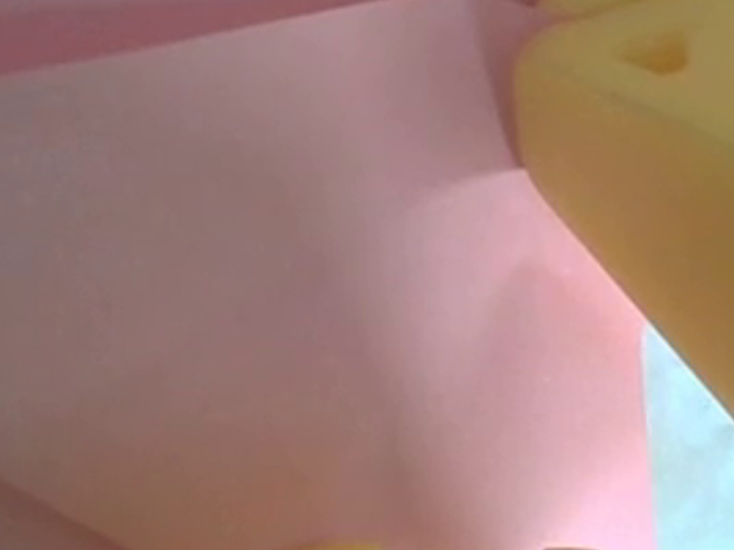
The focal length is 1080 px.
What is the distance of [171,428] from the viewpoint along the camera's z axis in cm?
8.4

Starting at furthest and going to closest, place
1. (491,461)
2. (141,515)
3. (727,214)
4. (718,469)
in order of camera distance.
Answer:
(718,469)
(491,461)
(141,515)
(727,214)

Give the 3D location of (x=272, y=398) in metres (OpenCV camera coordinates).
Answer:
(-0.007, 0.010, 0.089)

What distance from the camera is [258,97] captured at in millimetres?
78

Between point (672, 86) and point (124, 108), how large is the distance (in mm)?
36

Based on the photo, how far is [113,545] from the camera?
0.09 meters

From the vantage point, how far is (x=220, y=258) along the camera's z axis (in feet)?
0.27

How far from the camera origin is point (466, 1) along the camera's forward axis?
0.278 feet

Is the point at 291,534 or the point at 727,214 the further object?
the point at 291,534

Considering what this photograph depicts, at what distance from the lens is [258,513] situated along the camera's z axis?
3.65 inches

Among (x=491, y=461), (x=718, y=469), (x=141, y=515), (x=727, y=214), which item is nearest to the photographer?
(x=727, y=214)

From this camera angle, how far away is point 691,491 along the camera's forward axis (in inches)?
5.18

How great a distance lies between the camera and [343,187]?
0.279ft

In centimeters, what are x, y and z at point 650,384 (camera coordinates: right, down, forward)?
(3.2, 1.2, 11.9)

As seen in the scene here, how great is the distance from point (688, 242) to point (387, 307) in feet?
0.10

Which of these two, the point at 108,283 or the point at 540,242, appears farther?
the point at 540,242

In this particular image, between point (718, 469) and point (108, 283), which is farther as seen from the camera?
point (718, 469)

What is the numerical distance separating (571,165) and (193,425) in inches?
1.40

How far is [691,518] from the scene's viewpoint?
134 millimetres

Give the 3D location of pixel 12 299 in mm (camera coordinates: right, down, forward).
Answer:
(-23, 2, 73)
